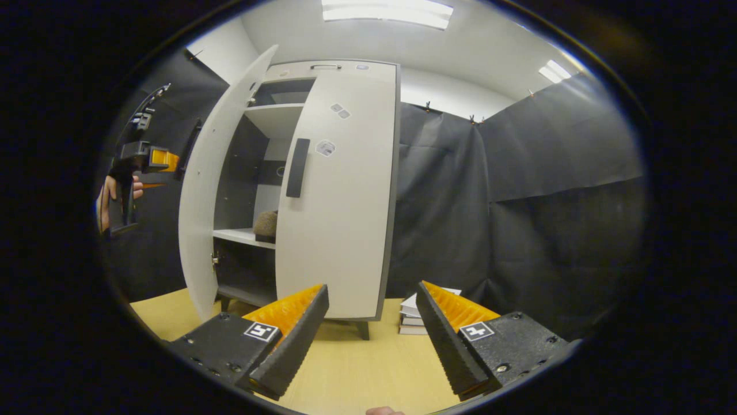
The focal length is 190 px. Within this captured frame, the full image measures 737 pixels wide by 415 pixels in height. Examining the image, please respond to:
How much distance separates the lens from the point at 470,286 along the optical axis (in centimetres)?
85.0

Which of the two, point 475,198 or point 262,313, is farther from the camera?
point 475,198

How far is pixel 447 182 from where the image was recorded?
83.7 centimetres

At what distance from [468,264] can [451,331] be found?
954 millimetres

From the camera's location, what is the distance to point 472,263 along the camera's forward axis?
84.9 cm

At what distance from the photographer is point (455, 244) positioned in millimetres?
854

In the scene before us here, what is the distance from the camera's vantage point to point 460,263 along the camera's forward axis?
85.4 cm

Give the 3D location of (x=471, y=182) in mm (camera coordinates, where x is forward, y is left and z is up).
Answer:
(838, -524, 172)

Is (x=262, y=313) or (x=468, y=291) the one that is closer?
(x=262, y=313)

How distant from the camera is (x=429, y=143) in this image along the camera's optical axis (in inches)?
32.02

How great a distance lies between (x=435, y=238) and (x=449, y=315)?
80.5 cm

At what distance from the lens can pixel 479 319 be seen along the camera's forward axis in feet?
0.244

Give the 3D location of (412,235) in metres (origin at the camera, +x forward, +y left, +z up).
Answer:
(0.828, -0.198, -0.122)

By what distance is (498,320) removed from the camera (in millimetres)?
61

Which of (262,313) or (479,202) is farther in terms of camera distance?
(479,202)

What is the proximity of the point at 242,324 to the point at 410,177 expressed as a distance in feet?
2.667

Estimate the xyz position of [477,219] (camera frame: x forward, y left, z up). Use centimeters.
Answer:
(85.0, -56.3, -4.4)

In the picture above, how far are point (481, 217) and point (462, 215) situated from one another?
0.411 ft

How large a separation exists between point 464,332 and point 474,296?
1090 mm

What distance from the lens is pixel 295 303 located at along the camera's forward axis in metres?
0.105
